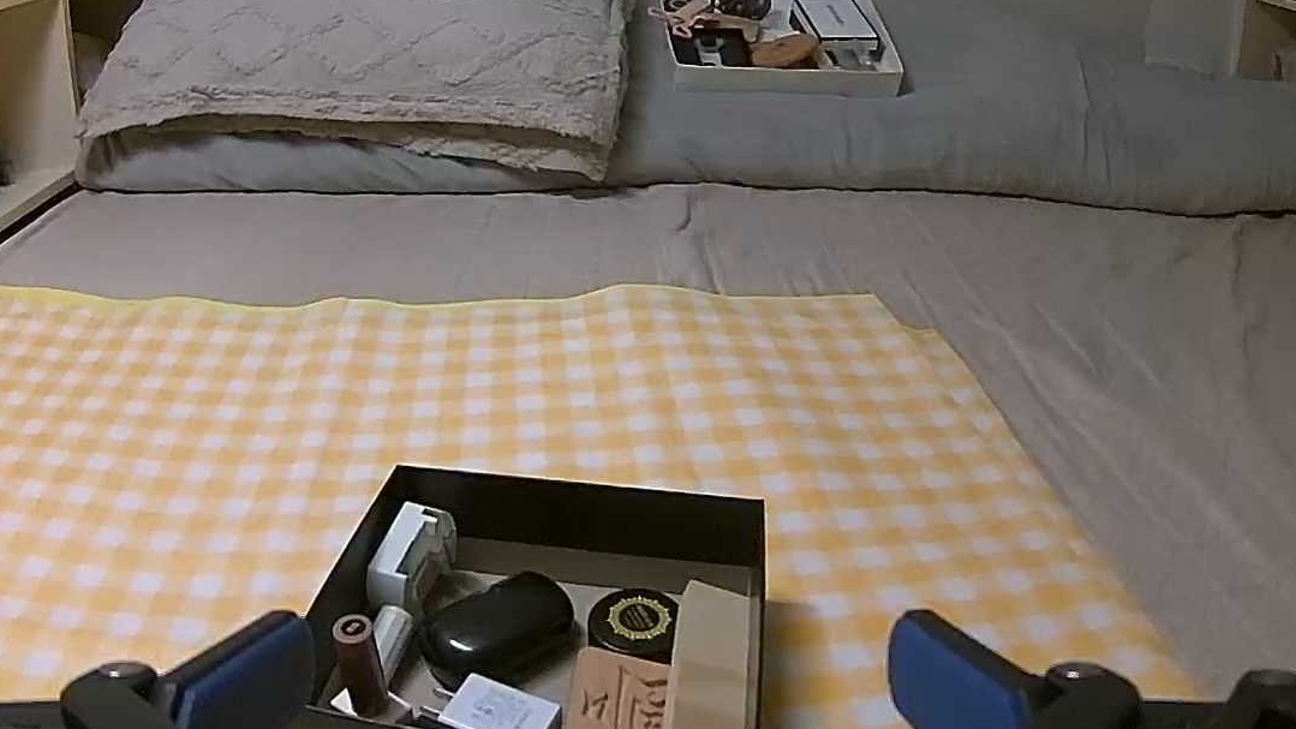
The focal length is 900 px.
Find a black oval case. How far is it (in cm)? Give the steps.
Pixel: (500, 621)
Edges: (431, 667), (572, 604)
Apparent size = √((572 − 431)² + (667 − 604)²) = 154 px
Actual size ≈ 7.6 cm
Depth = focal length × actual size / apparent size = 900 × 7.6 / 154 = 44.4 cm
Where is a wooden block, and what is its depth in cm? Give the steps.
Pixel: (716, 675)
Edges: (670, 669), (752, 678)
Apparent size = √((752 − 670)² + (678 − 669)²) = 82 px
Actual size ≈ 3.8 cm
Depth = focal length × actual size / apparent size = 900 × 3.8 / 82 = 41.7 cm
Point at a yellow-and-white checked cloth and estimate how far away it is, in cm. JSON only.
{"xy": [350, 429], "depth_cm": 62.0}
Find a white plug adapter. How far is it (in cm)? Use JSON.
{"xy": [416, 555], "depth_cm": 43.9}
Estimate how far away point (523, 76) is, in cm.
99.4
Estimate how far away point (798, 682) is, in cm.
41.8
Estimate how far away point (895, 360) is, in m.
0.722
